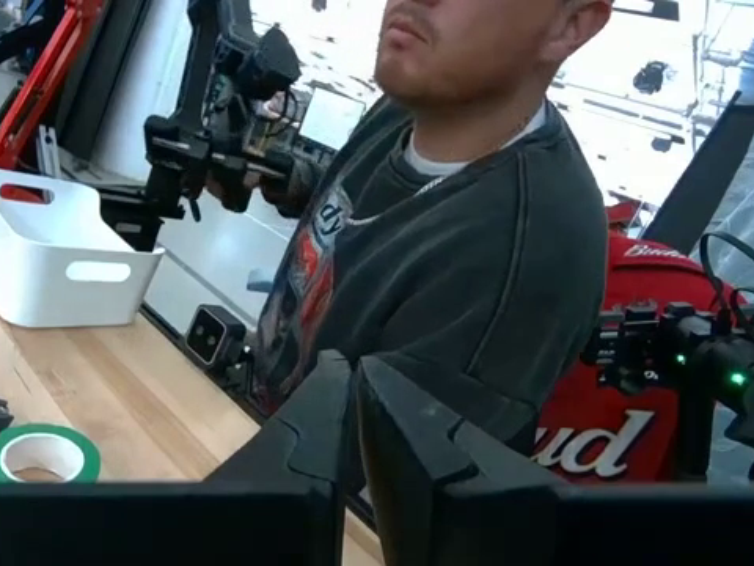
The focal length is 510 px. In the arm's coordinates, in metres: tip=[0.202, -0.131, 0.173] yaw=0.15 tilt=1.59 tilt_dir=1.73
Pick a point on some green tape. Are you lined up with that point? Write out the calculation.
Green tape: at (40, 447)
Going straight down, the gripper lands: below the image
Gap right in the image ≈ -0.104 m
Gap up in the image ≈ 0.153 m
Image right, in the arm's axes = (cos(yaw), sin(yaw)) = (cos(0.15), sin(0.15)) = (0.989, 0.149)
Image up, in the arm's axes = (-sin(yaw), cos(yaw)) = (-0.149, 0.989)
Move = gap right * image right + gap up * image up = -0.104 * (0.989, 0.149) + 0.153 * (-0.149, 0.989) = (-0.126, 0.136) m
New position = tip + move = (0.202, -0.131) + (-0.126, 0.136) = (0.076, 0.005) m
Length of the move = sqrt((-0.126)^2 + 0.136^2) = 0.185 m
Lined up (within 0.02 m)? 0.185 >= 0.02, so no
